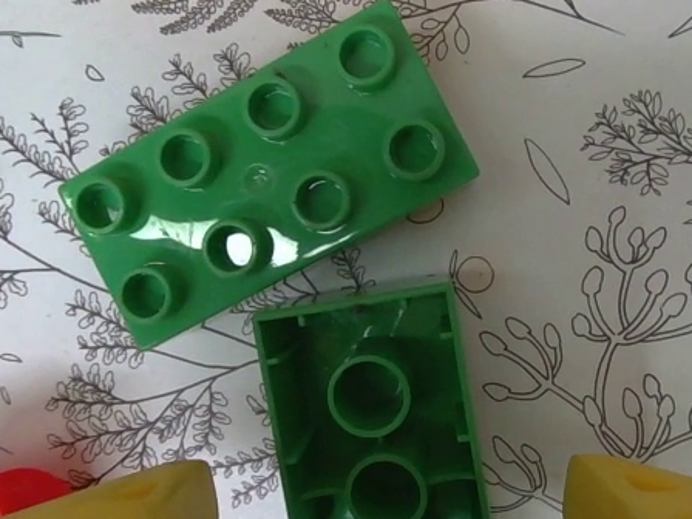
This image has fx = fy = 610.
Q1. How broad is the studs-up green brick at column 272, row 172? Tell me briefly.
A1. Just about 1.2 in.

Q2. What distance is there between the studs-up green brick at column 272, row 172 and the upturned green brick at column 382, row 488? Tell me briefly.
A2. I'd say 2.2 in.

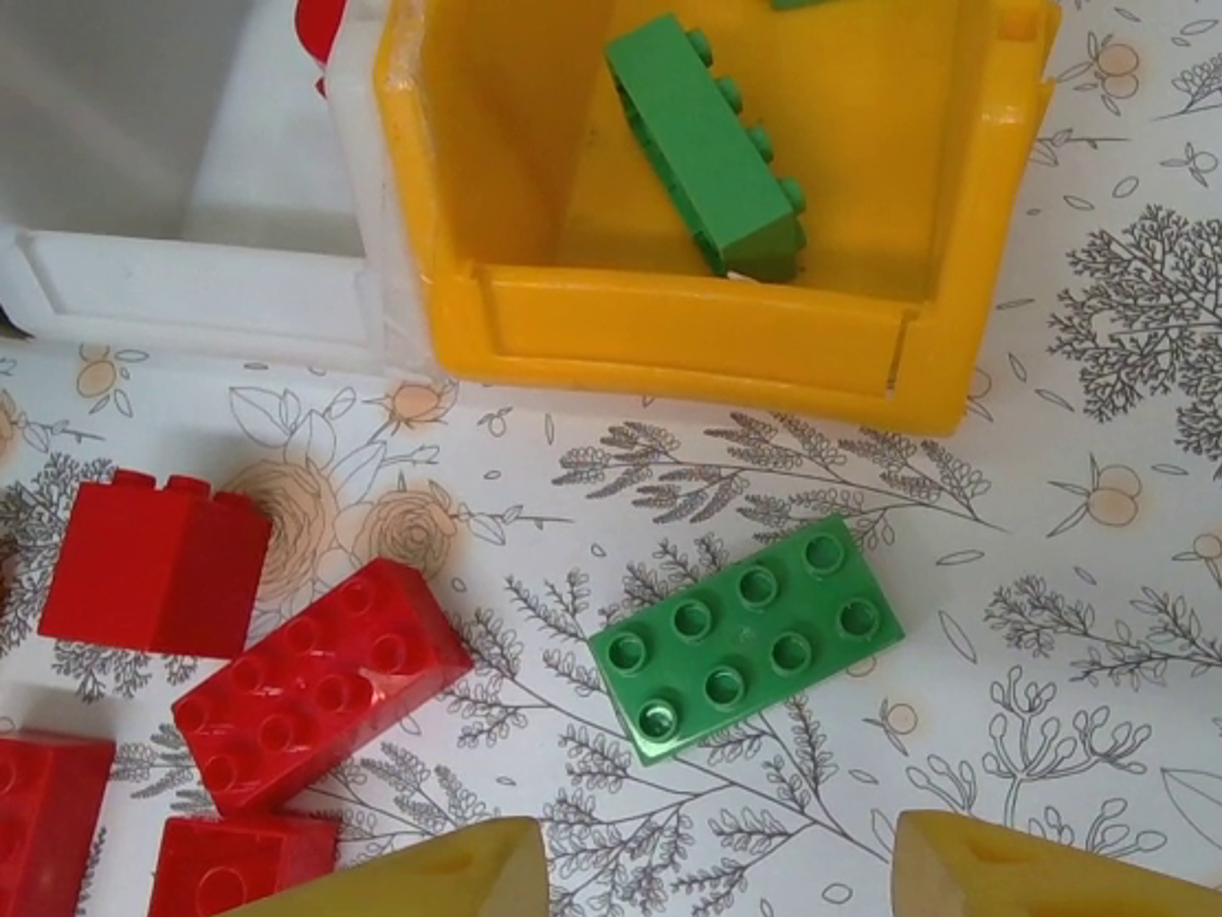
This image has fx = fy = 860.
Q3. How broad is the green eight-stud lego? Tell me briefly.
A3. Just about 1.2 in.

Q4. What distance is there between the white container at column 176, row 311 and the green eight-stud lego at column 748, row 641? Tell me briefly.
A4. I'd say 6.3 in.

